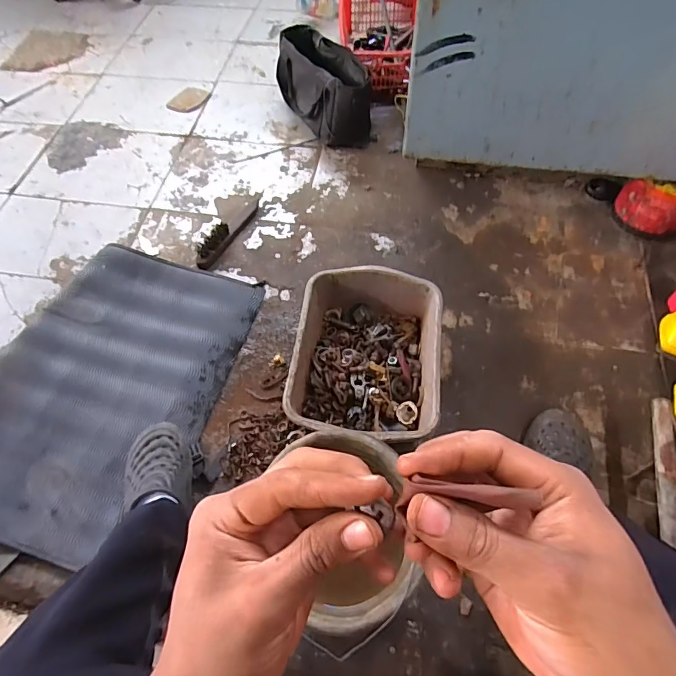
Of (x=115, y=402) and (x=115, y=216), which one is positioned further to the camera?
(x=115, y=216)

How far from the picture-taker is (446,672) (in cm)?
64.9

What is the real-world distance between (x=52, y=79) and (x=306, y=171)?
944 millimetres

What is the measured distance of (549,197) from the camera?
3.643ft

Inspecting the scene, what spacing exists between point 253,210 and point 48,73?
95.0 cm

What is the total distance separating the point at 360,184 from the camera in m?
1.164

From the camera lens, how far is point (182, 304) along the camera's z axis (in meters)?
1.001

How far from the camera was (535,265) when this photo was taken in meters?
1.018

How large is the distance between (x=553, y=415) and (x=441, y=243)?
0.468 metres

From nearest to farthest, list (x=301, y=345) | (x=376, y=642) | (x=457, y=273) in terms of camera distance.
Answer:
(x=376, y=642), (x=301, y=345), (x=457, y=273)

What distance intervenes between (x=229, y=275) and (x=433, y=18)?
2.092 feet

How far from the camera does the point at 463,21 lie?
27.84 inches

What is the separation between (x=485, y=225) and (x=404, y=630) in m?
0.861

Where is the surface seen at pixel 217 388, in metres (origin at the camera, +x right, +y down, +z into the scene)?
(-0.241, 0.101, 0.897)

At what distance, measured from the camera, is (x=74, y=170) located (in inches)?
48.98

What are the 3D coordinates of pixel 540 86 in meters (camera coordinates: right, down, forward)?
(0.353, -0.439, 0.780)

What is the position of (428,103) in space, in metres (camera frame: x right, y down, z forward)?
(0.169, -0.436, 0.832)

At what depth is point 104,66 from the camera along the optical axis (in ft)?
4.782

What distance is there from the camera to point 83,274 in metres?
1.035

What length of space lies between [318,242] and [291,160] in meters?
0.304

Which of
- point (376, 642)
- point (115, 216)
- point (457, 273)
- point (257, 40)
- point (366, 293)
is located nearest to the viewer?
point (376, 642)

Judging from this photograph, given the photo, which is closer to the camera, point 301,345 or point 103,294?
point 301,345

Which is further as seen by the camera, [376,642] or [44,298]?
[44,298]
